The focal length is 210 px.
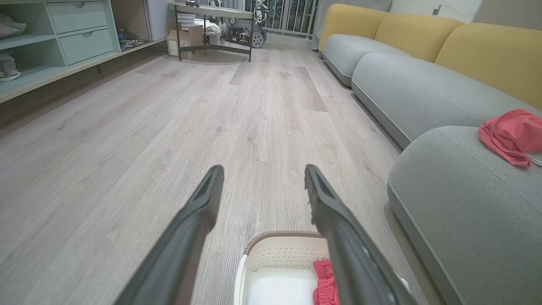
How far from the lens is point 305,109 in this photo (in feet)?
4.682

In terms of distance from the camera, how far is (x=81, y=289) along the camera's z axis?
44.4 centimetres

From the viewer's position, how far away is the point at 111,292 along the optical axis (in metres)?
0.450

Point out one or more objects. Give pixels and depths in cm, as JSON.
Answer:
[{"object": "basket", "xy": [275, 253], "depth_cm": 46.6}, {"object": "garment", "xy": [324, 281], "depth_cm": 43.5}]

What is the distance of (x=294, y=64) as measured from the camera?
2.512 meters

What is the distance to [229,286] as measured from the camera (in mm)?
486

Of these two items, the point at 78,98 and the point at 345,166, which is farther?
the point at 78,98

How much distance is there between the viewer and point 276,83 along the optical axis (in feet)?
5.952

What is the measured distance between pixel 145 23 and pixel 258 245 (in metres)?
2.094

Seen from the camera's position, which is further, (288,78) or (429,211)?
(288,78)

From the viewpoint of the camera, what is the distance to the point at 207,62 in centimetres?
210.3

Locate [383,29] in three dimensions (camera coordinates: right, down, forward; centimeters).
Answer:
(141.8, -143.1, 249.5)

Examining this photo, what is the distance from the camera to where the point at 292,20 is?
3.706 meters

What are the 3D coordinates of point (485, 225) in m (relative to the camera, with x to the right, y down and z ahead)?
(0.424, 0.157, 0.379)

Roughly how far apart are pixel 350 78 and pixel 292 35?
8.034 feet

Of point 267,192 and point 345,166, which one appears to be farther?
point 345,166

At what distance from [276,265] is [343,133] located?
897mm

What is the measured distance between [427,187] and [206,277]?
607mm
